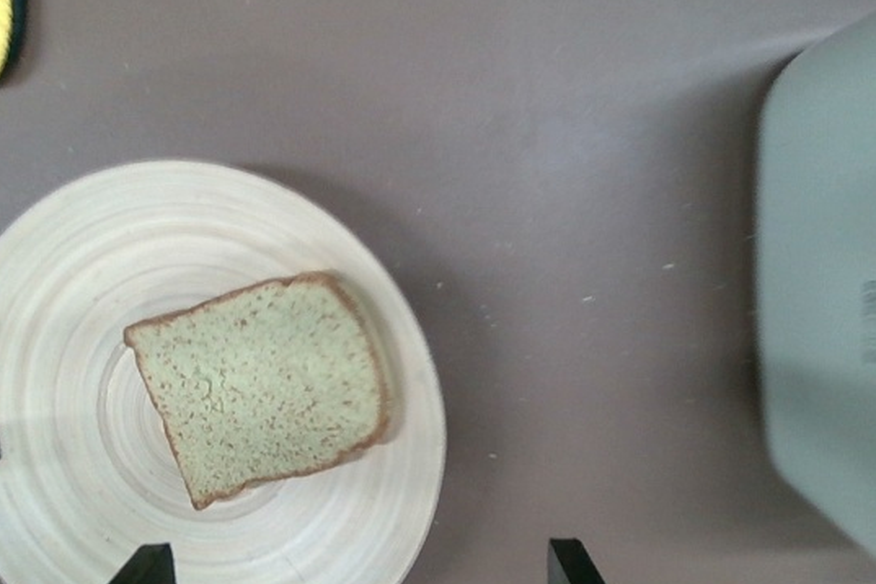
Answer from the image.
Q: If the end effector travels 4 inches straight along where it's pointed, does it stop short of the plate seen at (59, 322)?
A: yes
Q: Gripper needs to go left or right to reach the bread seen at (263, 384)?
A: left
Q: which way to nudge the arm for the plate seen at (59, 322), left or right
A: left
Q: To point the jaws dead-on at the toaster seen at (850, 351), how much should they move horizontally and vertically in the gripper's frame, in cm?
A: right by 18.4 centimeters; up by 3.9 centimeters
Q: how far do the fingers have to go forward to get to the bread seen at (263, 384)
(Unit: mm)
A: 181 millimeters
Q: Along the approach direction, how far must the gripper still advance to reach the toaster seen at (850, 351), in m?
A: 0.081 meters
